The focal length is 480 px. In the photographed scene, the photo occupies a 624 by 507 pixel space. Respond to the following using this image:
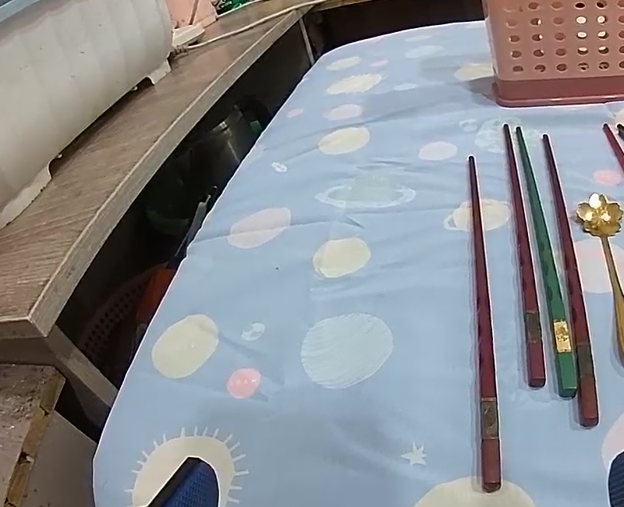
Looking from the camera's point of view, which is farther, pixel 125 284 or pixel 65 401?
pixel 125 284

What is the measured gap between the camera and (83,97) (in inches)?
17.24

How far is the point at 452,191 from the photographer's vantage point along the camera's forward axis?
0.31 meters

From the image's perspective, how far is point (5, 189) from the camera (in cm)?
37.0

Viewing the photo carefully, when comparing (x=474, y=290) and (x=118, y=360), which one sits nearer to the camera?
(x=474, y=290)

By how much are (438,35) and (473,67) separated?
157mm

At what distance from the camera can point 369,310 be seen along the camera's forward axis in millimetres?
252

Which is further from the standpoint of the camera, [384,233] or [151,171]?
[151,171]

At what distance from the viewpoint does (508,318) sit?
217 millimetres

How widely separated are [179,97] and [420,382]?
386 millimetres

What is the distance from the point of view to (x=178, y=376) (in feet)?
0.87

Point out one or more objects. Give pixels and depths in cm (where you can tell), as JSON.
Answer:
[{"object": "gold spoon", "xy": [615, 285], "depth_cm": 20.8}, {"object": "chopsticks", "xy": [481, 317], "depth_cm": 22.1}, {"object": "pink holder", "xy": [587, 32], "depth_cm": 31.5}, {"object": "table", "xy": [283, 402], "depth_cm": 22.7}, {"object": "white dish rack", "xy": [11, 83]}]

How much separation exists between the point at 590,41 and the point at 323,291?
11.65 inches

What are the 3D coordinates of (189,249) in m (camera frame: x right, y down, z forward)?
(-0.096, -0.005, 0.366)

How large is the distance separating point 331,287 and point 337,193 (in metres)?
0.10

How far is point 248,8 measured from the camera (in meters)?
0.85

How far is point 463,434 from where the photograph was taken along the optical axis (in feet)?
0.59

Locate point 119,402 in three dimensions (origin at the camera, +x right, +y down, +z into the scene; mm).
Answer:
(-121, 85, 268)
